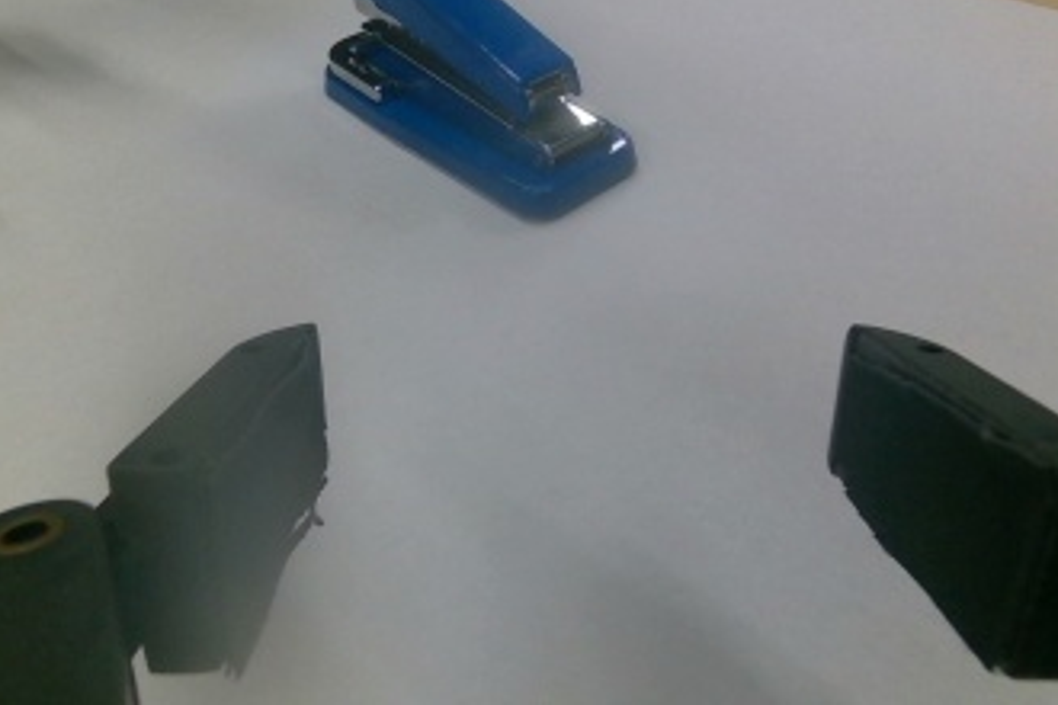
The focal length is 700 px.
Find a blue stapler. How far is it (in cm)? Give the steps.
Pixel: (453, 75)
Edge pixels: (419, 152), (513, 10)
Size in the image = √((513 − 419)² + (152 − 10)²) = 170 px
Real size ≈ 5.6 cm
Distance = focal length × real size ÷ size in the image = 700 × 5.6 ÷ 170 = 23.1 cm
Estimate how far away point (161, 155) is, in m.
0.258
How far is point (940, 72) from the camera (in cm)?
27.3
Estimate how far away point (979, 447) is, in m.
0.070
